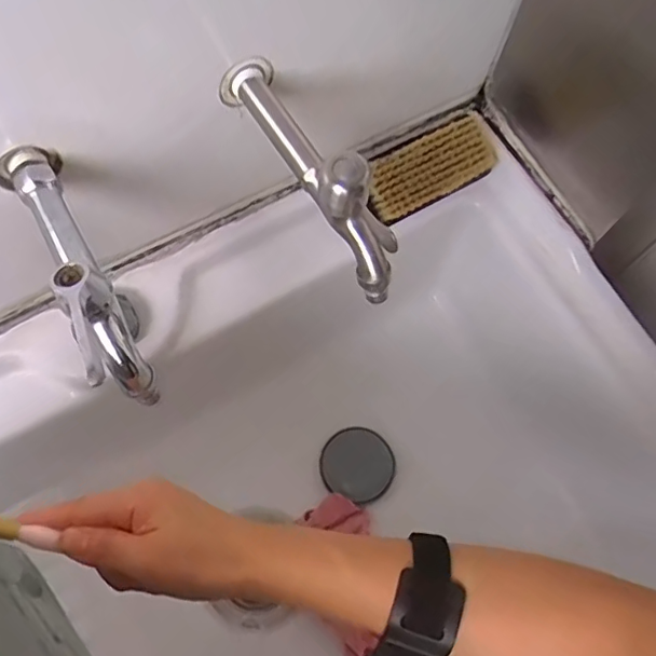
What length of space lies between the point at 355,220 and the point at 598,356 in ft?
1.037

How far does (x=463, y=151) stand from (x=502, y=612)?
393 millimetres

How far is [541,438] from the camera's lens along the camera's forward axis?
2.107 ft

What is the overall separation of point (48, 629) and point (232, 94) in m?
0.377

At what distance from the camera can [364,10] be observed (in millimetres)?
530

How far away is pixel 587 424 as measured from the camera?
59.5 cm

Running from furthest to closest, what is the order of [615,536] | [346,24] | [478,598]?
[615,536] → [346,24] → [478,598]

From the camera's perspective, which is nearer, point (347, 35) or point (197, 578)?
point (197, 578)

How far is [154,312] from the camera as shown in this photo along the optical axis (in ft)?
1.670

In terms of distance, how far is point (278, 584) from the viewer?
0.326 m

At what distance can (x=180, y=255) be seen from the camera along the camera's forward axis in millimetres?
519

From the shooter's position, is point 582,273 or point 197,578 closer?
point 197,578

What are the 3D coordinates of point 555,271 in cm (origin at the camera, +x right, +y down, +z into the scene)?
(21.5, -5.4, 56.8)

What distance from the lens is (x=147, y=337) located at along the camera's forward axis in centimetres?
50.6

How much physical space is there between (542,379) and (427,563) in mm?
363

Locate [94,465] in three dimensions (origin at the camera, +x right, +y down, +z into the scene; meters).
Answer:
(-0.226, 0.133, 0.580)

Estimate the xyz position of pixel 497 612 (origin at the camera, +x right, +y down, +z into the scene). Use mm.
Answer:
(88, 147, 310)

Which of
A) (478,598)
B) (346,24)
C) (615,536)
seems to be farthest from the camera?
(615,536)

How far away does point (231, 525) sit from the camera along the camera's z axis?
0.341 meters

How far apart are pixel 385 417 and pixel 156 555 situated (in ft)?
1.328

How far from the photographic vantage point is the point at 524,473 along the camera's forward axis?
0.663 meters

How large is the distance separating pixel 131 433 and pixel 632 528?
504 millimetres

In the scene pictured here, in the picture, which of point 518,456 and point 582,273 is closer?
point 582,273
